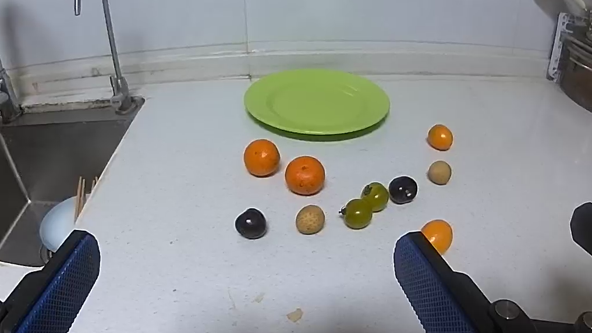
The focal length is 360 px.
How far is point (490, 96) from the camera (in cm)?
54.7
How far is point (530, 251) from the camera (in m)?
0.258
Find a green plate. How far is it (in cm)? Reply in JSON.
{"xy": [316, 104], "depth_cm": 53.9}
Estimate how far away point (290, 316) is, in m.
0.247
